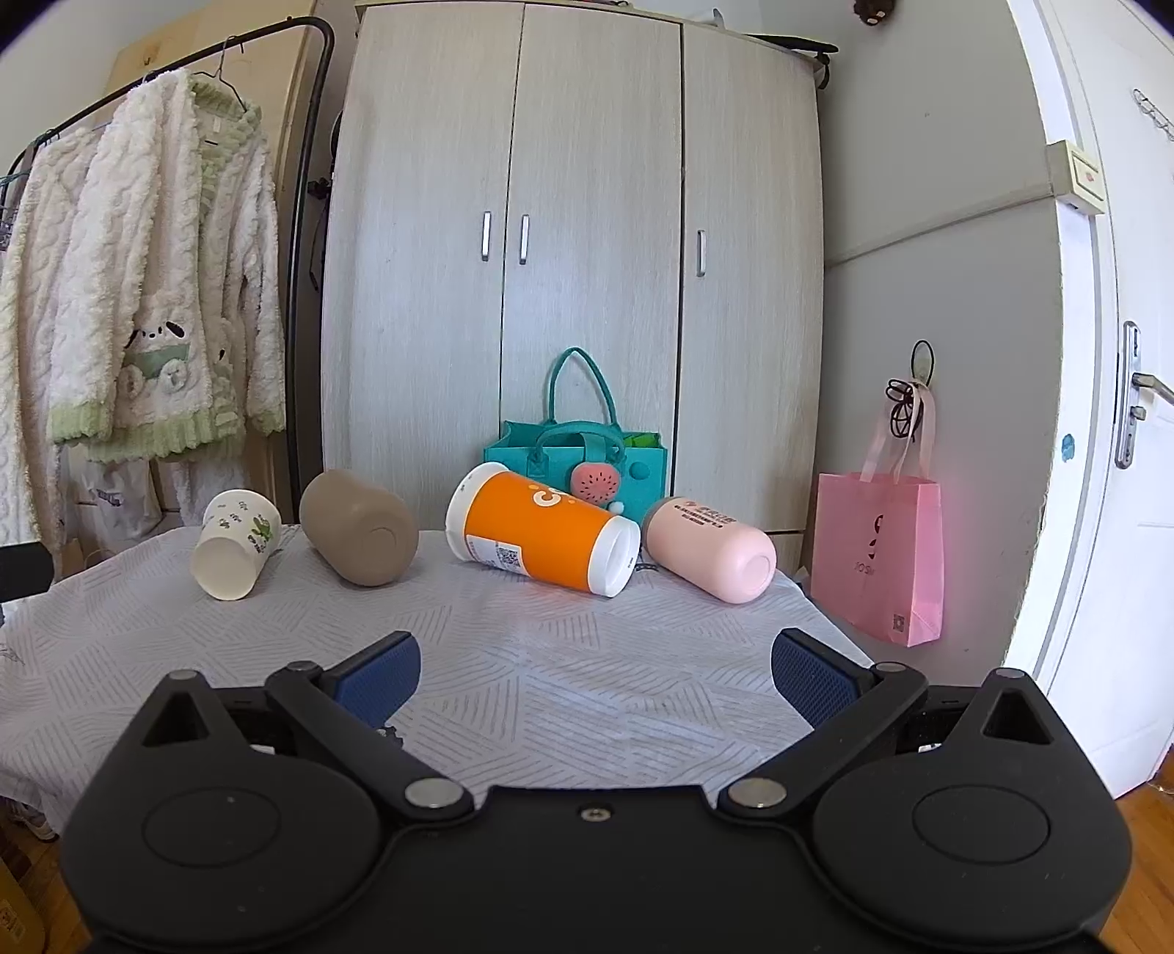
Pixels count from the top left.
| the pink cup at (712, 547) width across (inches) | 2.3 |
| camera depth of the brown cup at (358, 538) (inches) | 14.3 |
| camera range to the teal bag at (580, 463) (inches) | 33.2 |
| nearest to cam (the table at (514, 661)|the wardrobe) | table |
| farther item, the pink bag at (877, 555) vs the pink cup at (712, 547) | pink bag |
